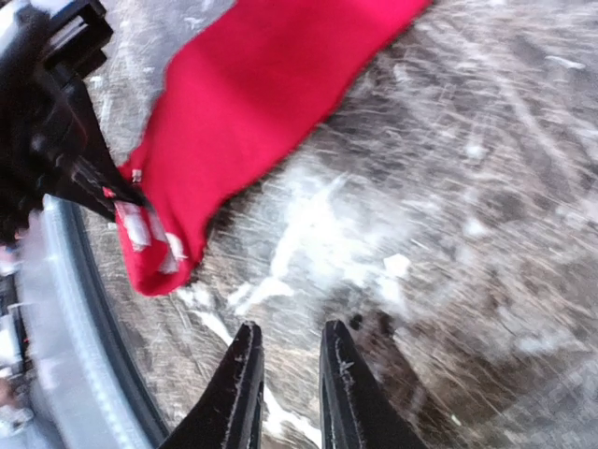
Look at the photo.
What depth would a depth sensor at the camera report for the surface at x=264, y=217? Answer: 116 millimetres.
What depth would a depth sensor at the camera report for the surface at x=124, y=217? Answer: 143 millimetres.
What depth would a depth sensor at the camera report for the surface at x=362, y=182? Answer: 94 millimetres.
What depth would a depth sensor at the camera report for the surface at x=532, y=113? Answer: 64 millimetres.
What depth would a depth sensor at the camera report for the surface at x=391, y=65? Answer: 86 millimetres.
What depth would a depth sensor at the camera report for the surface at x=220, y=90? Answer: 112 millimetres.
